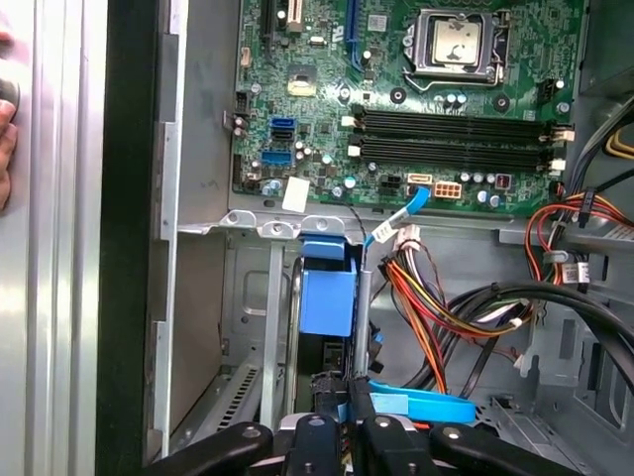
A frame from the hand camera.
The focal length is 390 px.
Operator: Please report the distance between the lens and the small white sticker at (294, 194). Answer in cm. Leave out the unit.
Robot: 24.5
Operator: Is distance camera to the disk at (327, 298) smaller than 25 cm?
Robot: yes
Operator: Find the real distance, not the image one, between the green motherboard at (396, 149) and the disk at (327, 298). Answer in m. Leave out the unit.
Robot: 0.167
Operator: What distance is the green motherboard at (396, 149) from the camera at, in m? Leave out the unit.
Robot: 0.289
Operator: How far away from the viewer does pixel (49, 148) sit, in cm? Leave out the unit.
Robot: 32.7
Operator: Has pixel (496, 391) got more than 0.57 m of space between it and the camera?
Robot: no
